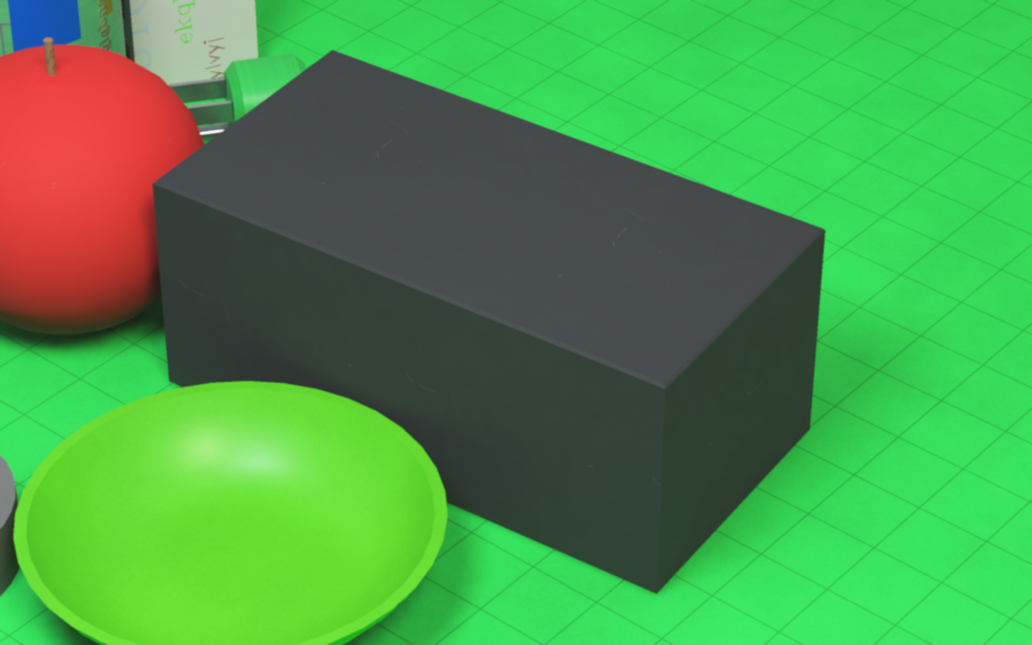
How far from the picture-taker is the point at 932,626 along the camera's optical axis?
2.396 ft

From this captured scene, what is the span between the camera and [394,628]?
729mm

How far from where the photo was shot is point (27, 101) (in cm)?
78.3

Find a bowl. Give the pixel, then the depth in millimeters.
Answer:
(230, 519), 755 millimeters

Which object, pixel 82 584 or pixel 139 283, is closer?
pixel 82 584

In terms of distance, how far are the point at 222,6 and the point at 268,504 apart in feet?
0.69

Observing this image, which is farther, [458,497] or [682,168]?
[682,168]

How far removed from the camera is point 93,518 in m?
0.75

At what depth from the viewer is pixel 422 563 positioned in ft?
2.34

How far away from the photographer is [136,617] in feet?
2.38

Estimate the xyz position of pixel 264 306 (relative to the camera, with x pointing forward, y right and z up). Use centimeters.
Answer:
(76.7, -6.4, 0.4)

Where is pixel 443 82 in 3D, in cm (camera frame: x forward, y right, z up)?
(92.5, -2.2, 7.3)

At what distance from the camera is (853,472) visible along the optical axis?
0.78 meters

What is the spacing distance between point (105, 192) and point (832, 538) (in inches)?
8.09

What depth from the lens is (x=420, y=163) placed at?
773 mm

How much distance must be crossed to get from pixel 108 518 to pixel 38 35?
16.8cm

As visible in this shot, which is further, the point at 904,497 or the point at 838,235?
the point at 838,235

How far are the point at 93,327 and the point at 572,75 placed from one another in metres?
0.20
